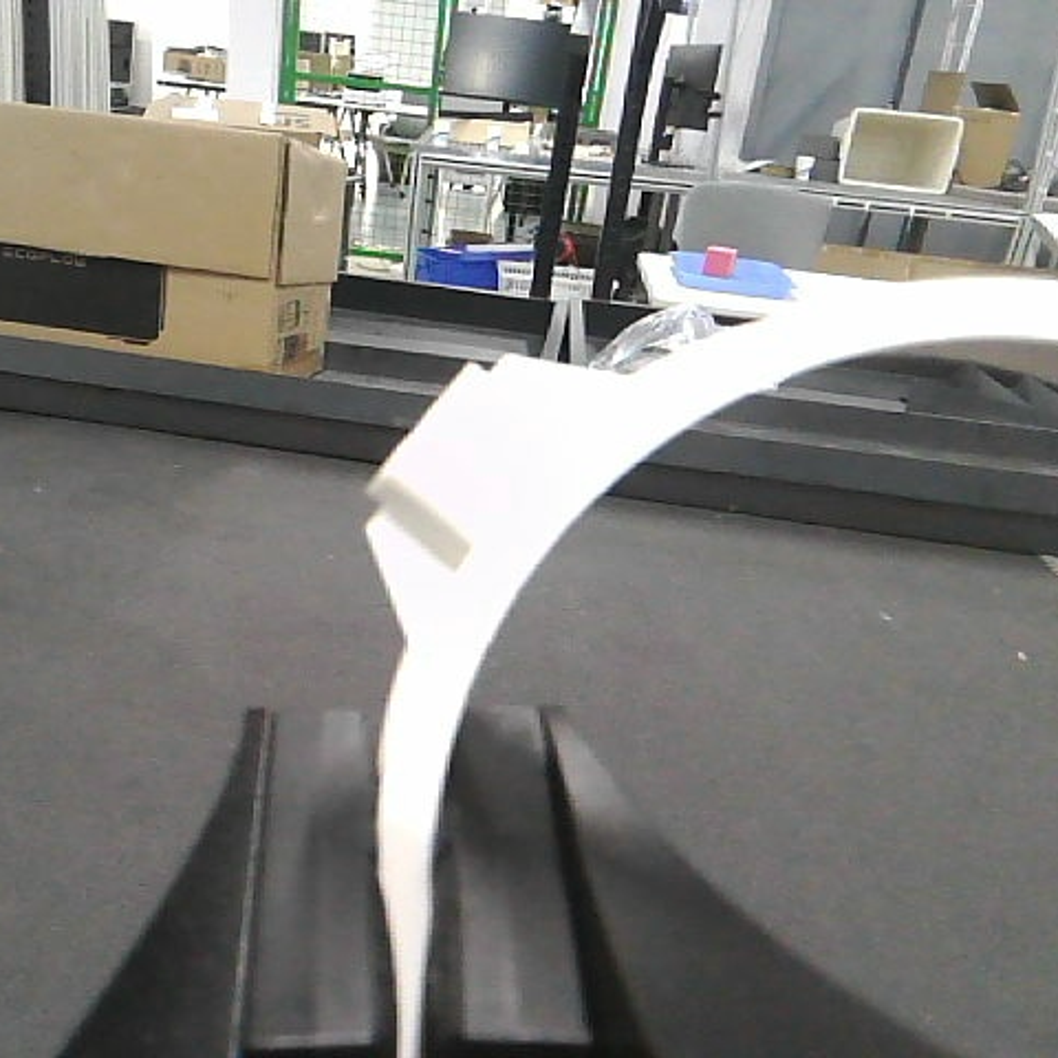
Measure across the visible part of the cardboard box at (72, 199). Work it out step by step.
True size: about 21.1 cm
Edge pixels: (55, 338), (84, 112)
Size in pixels = sqrt((84 - 55)^2 + (338 - 112)^2) = 228 px
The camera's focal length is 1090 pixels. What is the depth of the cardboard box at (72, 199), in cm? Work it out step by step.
Depth = focal length * true size / size in pixels = 1090 * 21.1 / 228 = 100.9 cm
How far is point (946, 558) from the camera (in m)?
0.95
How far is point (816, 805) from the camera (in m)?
0.61
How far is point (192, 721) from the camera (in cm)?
61.9
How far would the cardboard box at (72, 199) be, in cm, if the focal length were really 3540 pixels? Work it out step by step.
Depth = focal length * true size / size in pixels = 3540 * 21.1 / 228 = 327.6 cm
